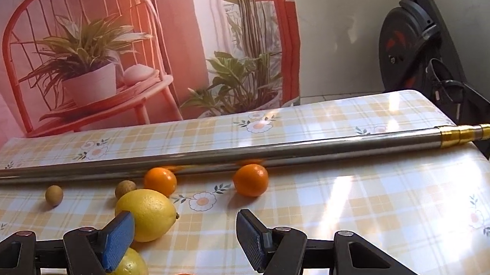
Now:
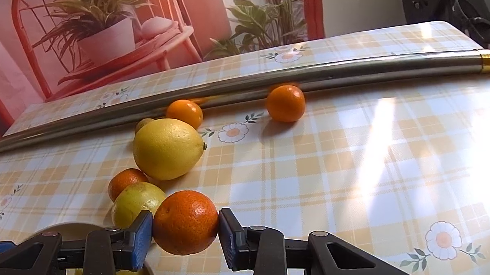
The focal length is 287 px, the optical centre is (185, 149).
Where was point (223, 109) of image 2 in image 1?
[195, 177]
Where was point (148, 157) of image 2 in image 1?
hidden
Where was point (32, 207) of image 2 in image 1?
hidden
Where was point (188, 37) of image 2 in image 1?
[167, 86]
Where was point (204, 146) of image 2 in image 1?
[177, 216]
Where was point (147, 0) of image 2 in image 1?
[132, 48]
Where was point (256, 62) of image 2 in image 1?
[229, 129]
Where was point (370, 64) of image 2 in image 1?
[332, 144]
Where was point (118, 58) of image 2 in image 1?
[99, 101]
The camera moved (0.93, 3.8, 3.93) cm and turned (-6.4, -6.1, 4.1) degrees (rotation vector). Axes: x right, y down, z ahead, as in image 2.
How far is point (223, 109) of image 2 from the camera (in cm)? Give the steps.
Match in image 1: (195, 177)
Lens distortion: small
Corrected for the turn = (195, 177) rotated by (6.4, 6.1, -4.1) degrees = (227, 143)
Shift in y = 143 - 109 = 34 px
Pixels from centre = 143 - 149 = -6 px
Depth = (focal length × move down - pixels from centre × move ahead) / shift = (287 × 3.8 - (-6) × 3.93) / 34 = (1090.6 - (-23.58)) / 34 = 1114.18 / 34 = 32.8 cm
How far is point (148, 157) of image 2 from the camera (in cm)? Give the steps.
Match in image 1: hidden, so can't triangulate
Estimated depth ≈ 24.1 cm
